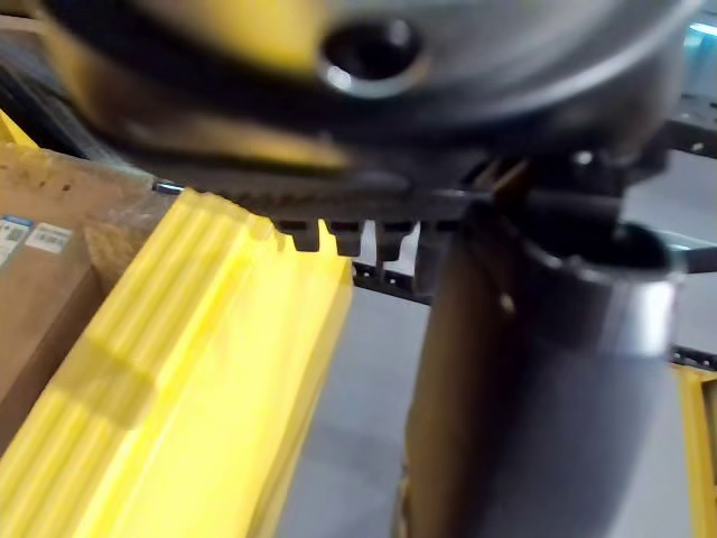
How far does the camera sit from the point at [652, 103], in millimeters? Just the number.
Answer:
47
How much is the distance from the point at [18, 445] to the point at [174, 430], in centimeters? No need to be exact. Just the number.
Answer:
6
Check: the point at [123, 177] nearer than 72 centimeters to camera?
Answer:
Yes
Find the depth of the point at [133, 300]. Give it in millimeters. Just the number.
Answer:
162
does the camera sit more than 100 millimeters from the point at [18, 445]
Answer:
Yes
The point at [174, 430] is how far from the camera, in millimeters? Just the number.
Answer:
153
